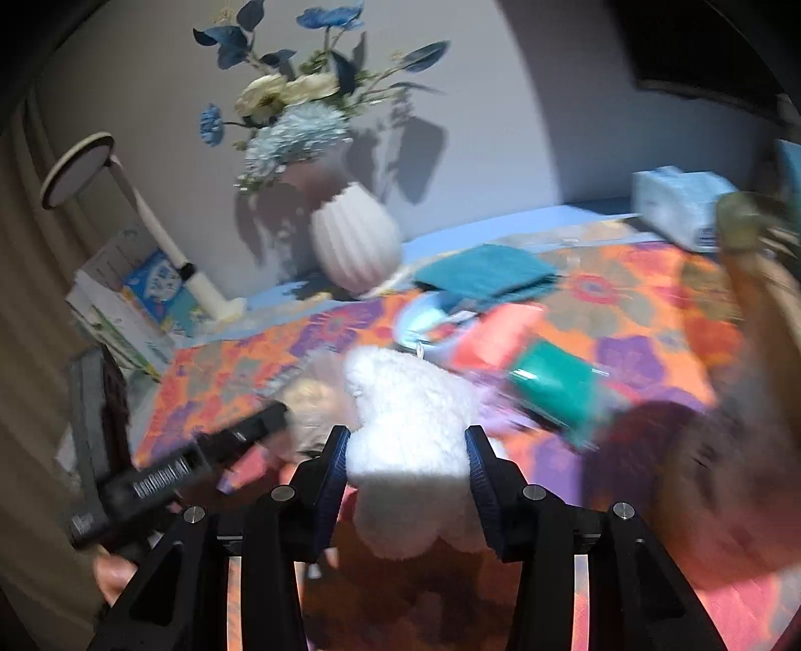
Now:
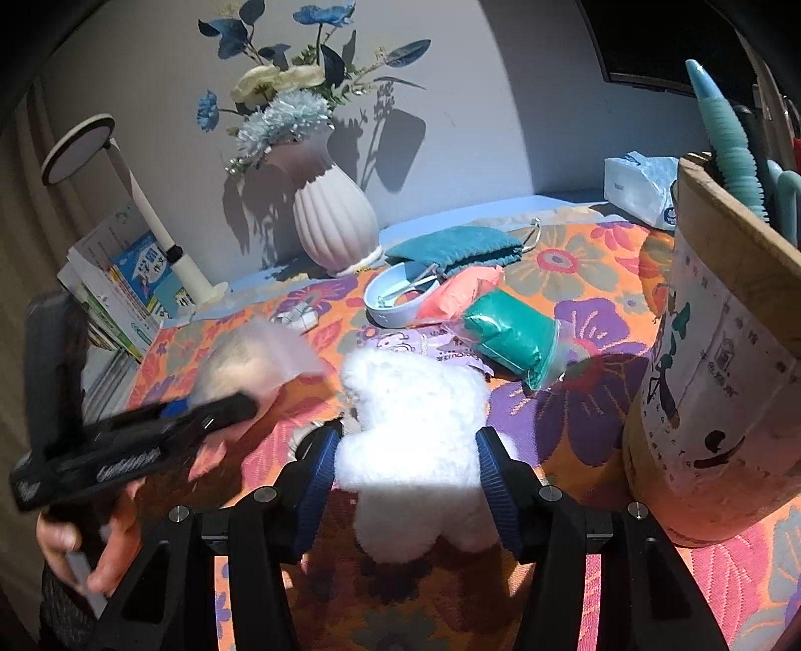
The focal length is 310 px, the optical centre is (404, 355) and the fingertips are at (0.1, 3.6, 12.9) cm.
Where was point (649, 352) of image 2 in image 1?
[689, 399]
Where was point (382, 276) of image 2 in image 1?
[411, 305]
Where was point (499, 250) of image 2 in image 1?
[535, 280]
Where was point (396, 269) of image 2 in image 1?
[426, 299]
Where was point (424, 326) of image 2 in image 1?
[463, 374]
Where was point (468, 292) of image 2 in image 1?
[507, 336]
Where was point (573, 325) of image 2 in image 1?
[613, 368]
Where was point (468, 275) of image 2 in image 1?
[505, 316]
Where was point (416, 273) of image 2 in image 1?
[448, 304]
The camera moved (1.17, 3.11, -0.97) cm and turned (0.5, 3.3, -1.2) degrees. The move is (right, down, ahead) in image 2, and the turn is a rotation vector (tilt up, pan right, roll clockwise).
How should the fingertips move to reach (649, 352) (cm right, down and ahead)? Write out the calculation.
In image 1: (689, 399)
Lens distortion: too large to triangulate
Depth ≈ 13.9 cm
Right of the camera ≈ 14.3 cm
Down from the camera ≈ -0.2 cm
Offset = (right, down, depth) - fingertips = (14.3, -0.2, 13.9) - (0.1, 3.6, 12.9) = (14.2, -3.8, 1.0) cm
Is that point where the fingertips would close? no
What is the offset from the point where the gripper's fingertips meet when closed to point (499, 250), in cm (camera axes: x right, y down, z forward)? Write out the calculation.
In image 1: (535, 280)
Lens distortion: too large to triangulate
Depth ≈ 22.9 cm
Right of the camera ≈ 7.6 cm
Down from the camera ≈ -8.4 cm
Offset = (right, down, depth) - fingertips = (7.6, -8.4, 22.9) - (0.1, 3.6, 12.9) = (7.5, -12.0, 10.0) cm
Is that point where the fingertips would close? no
